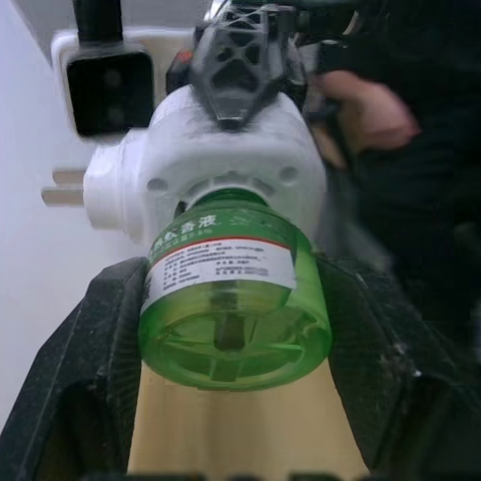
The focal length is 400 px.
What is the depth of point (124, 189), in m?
0.112
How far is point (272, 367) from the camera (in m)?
0.086
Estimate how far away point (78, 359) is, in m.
0.061
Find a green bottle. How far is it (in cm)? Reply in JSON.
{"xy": [263, 313], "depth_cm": 7.1}
